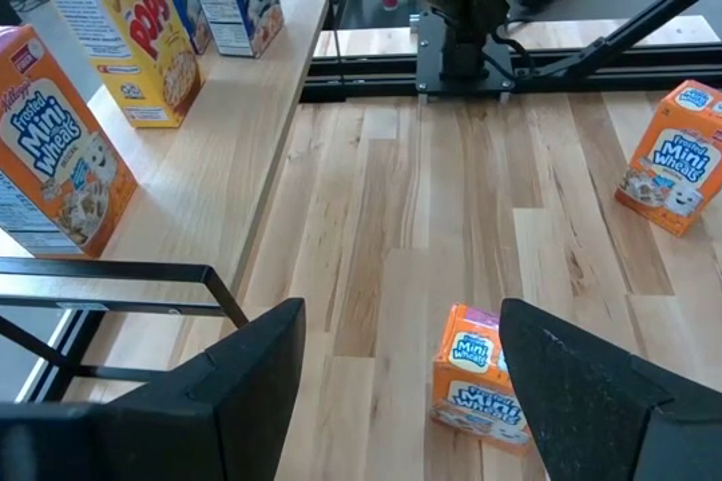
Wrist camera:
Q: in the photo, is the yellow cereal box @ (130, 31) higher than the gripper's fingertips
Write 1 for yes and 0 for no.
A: 1.
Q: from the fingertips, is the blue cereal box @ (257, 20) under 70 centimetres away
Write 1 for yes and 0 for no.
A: 1
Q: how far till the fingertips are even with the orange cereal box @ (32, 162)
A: It's 134 millimetres.
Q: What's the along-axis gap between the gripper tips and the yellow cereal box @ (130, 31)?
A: I'd say 233 millimetres.
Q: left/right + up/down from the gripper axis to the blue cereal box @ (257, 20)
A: It's 117 millimetres left and 115 millimetres up.
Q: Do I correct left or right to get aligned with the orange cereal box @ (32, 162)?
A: Easy: left.
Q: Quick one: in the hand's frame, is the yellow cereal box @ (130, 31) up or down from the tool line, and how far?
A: You'd move 93 millimetres up.
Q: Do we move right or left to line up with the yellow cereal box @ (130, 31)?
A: Left, that's it.
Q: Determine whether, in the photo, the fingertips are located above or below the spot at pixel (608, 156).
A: In the photo, the fingertips are below the spot at pixel (608, 156).
